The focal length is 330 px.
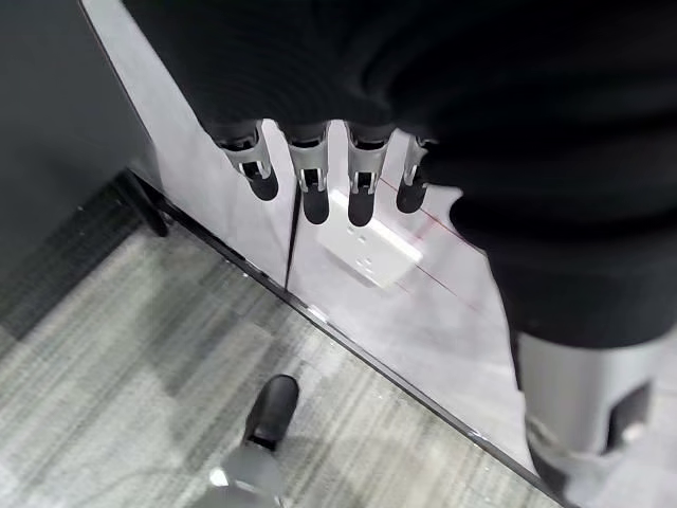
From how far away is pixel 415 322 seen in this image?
1.326ft

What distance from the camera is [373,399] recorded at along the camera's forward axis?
0.640 meters

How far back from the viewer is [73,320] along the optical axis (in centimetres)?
58.6

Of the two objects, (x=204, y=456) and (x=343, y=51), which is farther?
(x=204, y=456)

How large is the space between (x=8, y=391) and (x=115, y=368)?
163mm

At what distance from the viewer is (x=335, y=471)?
59.8cm

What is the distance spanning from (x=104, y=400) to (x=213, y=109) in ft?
2.160

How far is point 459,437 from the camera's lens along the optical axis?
657 millimetres

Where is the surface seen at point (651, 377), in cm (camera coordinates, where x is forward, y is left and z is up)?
(7.8, -7.2, -2.5)

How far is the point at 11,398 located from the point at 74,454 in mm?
141

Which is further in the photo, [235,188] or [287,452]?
[287,452]

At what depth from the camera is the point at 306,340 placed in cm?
64.1

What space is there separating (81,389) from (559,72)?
28.99 inches

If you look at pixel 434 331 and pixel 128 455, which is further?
pixel 128 455

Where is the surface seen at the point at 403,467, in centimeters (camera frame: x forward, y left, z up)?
(62.2, -10.8, -36.3)

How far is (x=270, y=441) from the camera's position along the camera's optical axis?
1.846 feet

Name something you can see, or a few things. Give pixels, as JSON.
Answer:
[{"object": "white socket plate", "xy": [370, 249]}, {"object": "dark panel", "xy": [53, 139]}]

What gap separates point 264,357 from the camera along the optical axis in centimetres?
62.1
